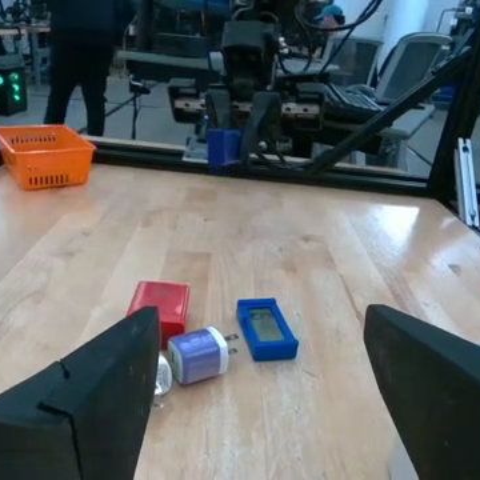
Query: Looking at this photo, what's the depth of the red block at (156,294) in millimetres? Return JSON.
Result: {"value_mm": 357}
Query: how far sideways is the red block at (156,294) from the tool tip
(Unit: millimetres) Return JSON. Use signs: + is right.
Result: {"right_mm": -64}
